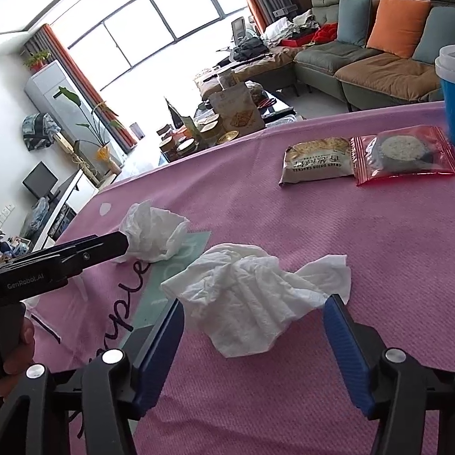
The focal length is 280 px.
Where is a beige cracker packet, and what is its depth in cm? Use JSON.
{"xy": [327, 157], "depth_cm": 20.5}
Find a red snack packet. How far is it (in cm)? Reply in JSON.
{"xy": [418, 149], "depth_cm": 17.8}
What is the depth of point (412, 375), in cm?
6.2
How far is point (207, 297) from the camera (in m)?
0.14
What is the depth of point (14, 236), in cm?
176.7
